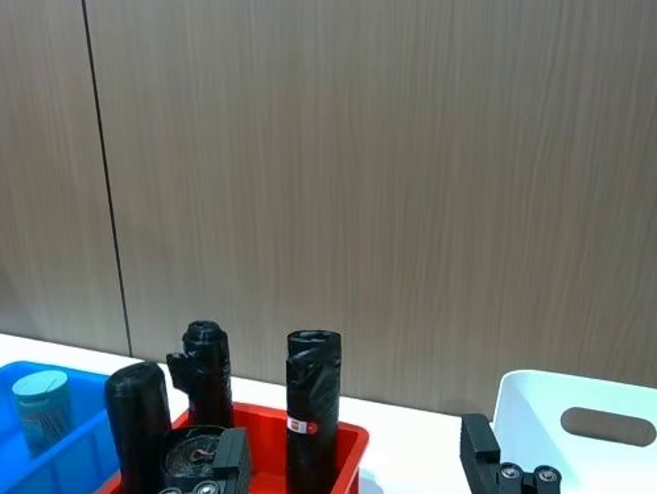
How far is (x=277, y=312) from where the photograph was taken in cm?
65.1

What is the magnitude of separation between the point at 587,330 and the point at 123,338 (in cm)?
60.8

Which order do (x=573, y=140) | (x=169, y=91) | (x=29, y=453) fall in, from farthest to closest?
(x=169, y=91), (x=29, y=453), (x=573, y=140)

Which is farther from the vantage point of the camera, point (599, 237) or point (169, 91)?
point (169, 91)

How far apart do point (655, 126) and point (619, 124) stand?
30mm

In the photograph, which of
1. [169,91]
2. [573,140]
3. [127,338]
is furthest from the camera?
[127,338]

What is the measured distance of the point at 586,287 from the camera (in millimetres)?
521

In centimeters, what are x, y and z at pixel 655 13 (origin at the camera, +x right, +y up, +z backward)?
(28.1, 20.0, -44.6)

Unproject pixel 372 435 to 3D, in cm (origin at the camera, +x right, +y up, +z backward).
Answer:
(5.0, -21.2, -57.2)

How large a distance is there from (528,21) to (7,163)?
677 millimetres

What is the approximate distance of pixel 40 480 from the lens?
0.416m

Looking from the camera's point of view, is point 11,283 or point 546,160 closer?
point 546,160

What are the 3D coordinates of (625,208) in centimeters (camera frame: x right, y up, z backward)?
(28.6, 3.8, -49.1)

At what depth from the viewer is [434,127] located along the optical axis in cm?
53.3

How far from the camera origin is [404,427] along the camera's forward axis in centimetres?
58.5

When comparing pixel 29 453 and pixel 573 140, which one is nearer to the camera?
pixel 573 140

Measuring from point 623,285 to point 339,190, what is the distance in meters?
0.310

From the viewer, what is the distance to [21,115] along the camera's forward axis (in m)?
0.698

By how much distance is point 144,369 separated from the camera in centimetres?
37.0

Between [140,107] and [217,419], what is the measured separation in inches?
15.43

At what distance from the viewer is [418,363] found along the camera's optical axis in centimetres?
60.6

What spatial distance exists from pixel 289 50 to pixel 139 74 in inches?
7.70

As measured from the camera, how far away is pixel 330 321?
630 mm
